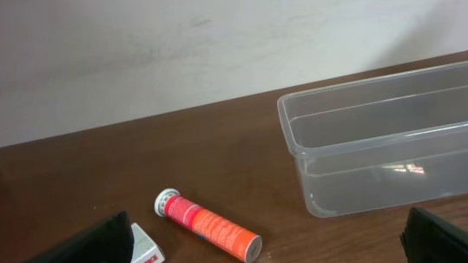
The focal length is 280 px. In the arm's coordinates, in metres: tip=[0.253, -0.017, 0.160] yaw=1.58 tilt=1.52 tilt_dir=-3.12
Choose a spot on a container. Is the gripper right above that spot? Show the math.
Container: at (425, 134)
Where the gripper would land: below the picture
Offset right in the picture ≈ 0.125 m
Offset up in the picture ≈ 0.146 m
Picture right, in the arm's axes = (cos(yaw), sin(yaw)) = (cos(1.58), sin(1.58)) = (-0.009, 1.000)
Picture up, in the arm's axes = (-sin(yaw), cos(yaw)) = (-1.000, -0.009)
Move = offset right × picture right + offset up × picture up = 0.125 × (-0.009, 1.000) + 0.146 × (-1.000, -0.009) = (-0.147, 0.124) m
Target = tip + move = (0.253, -0.017) + (-0.147, 0.124) = (0.106, 0.107) m
Length of the move = √((-0.147)² + 0.124²) = 0.192 m
Lined up (within 0.02 m)? 0.192 ≥ 0.02, so no
